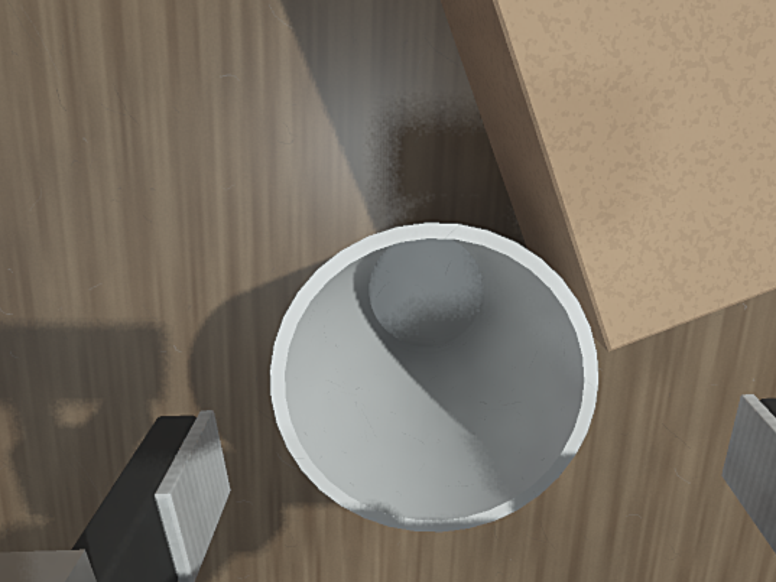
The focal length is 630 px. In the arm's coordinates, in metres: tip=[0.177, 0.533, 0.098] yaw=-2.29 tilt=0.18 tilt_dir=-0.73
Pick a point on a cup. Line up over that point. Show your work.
Cup: pixel (434, 377)
Spot straight below the gripper: (445, 300)
Error right in the image: about -0.006 m
Error up in the image: about -0.021 m
Image right, in the arm's axes = (cos(yaw), sin(yaw)) = (cos(-2.29), sin(-2.29)) = (-0.659, -0.752)
Image up, in the arm's axes = (-sin(yaw), cos(yaw)) = (0.752, -0.659)
Move = error right * image right + error up * image up = -0.006 * (-0.659, -0.752) + (-0.021) * (0.752, -0.659) = (-0.012, 0.018) m
Target = tip + move = (0.177, 0.533) + (-0.012, 0.018) = (0.165, 0.551) m
Distance to move = sqrt((-0.012)^2 + 0.018^2) = 0.022 m
Lined up to begin with (within 0.02 m)? 0.022 >= 0.02, so no
